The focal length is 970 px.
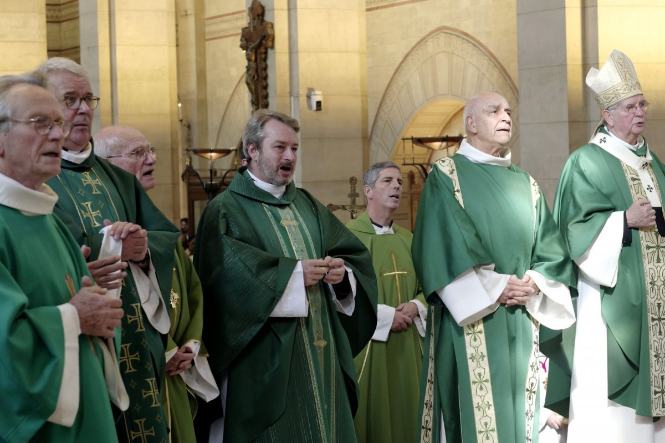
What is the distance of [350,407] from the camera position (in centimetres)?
452

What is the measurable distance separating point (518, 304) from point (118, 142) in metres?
2.04

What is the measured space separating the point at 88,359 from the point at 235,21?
15.7 m

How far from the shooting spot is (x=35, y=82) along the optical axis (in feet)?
9.76

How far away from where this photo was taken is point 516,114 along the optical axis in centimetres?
1352

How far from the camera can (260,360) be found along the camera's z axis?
424cm

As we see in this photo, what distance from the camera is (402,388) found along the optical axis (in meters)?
5.54

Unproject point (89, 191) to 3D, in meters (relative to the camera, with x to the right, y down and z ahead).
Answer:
(-0.91, -0.11, 3.64)

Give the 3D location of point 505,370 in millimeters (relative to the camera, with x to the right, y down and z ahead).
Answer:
(839, 722, 4723)

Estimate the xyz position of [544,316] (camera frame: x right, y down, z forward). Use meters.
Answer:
(1.04, 0.47, 4.76)

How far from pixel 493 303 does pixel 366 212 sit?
1372 mm

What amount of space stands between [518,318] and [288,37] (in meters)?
6.15

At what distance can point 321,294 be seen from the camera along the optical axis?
14.4ft

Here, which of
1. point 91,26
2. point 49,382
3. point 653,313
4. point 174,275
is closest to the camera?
point 49,382

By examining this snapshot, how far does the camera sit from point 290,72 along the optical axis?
1028 centimetres

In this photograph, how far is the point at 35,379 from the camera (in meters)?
2.74

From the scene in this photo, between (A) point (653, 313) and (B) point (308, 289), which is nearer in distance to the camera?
(B) point (308, 289)

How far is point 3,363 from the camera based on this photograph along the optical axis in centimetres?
269

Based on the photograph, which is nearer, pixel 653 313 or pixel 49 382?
pixel 49 382

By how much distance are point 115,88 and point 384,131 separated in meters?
5.65

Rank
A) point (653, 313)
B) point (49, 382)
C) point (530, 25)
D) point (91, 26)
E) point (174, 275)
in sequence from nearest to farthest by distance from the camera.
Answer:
1. point (49, 382)
2. point (174, 275)
3. point (653, 313)
4. point (530, 25)
5. point (91, 26)

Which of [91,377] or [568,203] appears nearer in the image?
[91,377]

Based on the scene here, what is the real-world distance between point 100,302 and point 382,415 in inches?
112
